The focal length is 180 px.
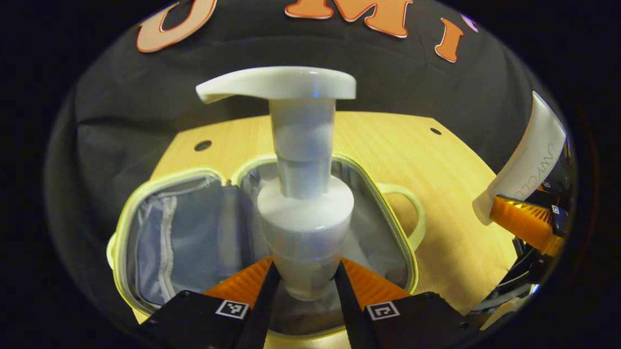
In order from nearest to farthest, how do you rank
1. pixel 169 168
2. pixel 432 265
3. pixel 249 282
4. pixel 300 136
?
pixel 300 136, pixel 249 282, pixel 432 265, pixel 169 168

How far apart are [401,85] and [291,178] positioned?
0.69 meters

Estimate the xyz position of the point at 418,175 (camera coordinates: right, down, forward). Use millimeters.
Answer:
(256, -2, 367)

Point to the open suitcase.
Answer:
(153,245)

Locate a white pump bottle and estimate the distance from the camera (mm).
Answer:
[304, 206], 78 mm

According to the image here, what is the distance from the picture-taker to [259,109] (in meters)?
0.54

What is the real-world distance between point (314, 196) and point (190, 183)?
0.26 m

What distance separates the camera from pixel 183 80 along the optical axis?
33.5 centimetres

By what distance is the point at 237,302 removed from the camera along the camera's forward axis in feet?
0.20

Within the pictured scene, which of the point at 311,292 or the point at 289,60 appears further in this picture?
the point at 289,60

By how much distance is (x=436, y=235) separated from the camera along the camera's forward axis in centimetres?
24.1

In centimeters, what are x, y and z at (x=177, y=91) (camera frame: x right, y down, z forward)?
(-38.9, -29.3, 35.7)

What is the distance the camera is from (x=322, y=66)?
0.45m

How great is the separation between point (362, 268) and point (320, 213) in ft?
0.26

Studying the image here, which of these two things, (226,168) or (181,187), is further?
(226,168)

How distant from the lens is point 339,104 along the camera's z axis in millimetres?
602

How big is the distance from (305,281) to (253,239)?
0.12 metres

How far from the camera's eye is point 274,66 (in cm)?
41.1

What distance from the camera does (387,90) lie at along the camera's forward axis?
1.870ft
